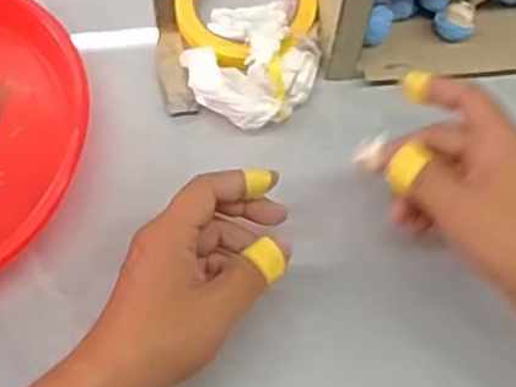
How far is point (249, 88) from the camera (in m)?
0.535
